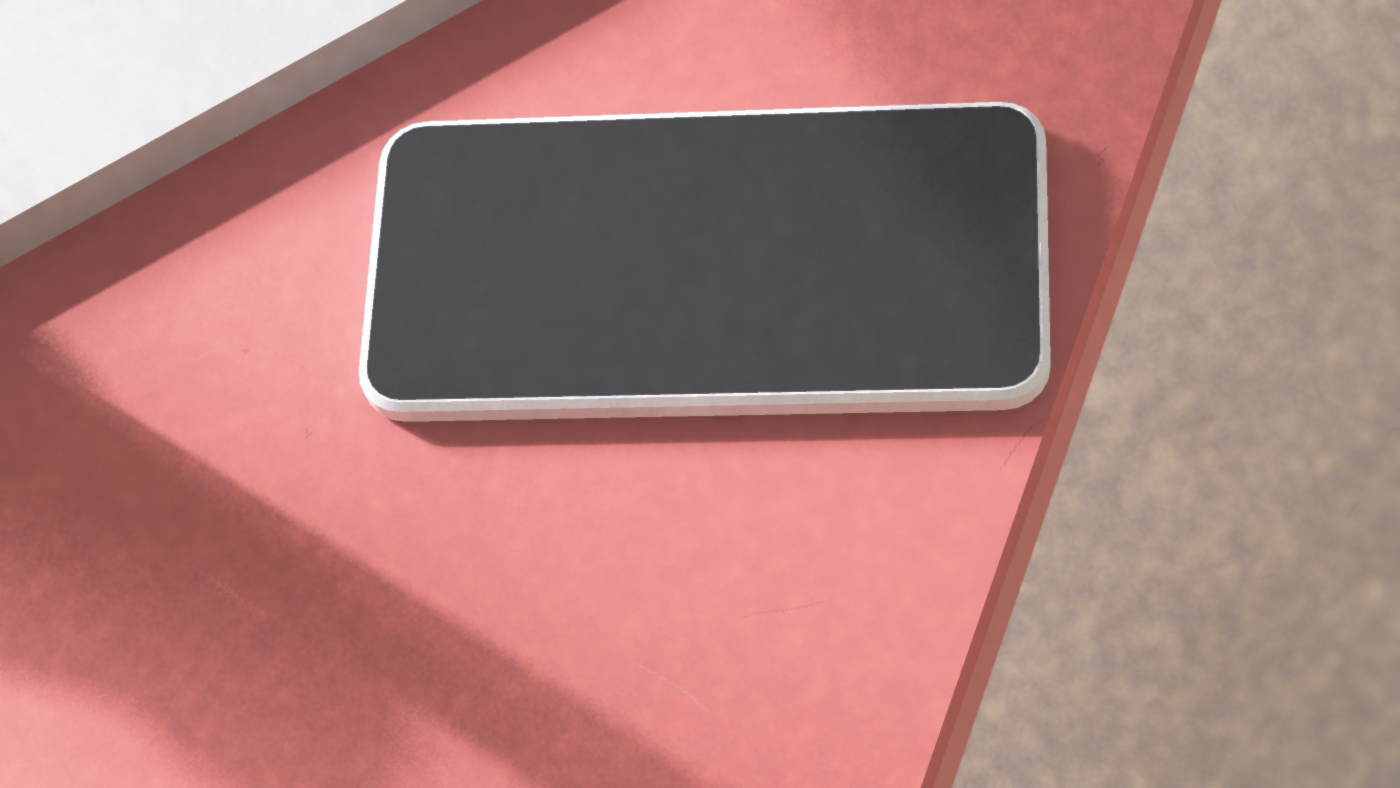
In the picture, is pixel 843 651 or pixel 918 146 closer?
pixel 843 651

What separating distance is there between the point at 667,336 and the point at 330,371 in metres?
0.074

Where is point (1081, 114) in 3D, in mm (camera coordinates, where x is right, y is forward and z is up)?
(81, 561, 59)

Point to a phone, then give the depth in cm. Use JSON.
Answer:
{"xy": [710, 264], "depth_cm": 54.8}

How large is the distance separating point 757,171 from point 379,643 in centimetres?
12.6

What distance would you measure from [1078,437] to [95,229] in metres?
0.901

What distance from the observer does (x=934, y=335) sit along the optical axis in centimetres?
53.5

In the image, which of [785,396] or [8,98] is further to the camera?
[8,98]

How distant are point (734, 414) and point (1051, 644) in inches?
33.74

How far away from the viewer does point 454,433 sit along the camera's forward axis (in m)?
0.549

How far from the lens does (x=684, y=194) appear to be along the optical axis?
55.6cm

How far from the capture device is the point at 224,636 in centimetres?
53.7

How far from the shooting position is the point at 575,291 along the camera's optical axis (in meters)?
0.550

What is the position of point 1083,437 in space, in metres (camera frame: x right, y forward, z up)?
(0.205, 1.415, -0.023)

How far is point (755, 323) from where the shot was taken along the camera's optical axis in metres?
0.541

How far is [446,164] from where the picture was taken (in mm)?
567

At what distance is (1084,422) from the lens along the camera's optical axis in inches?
55.85
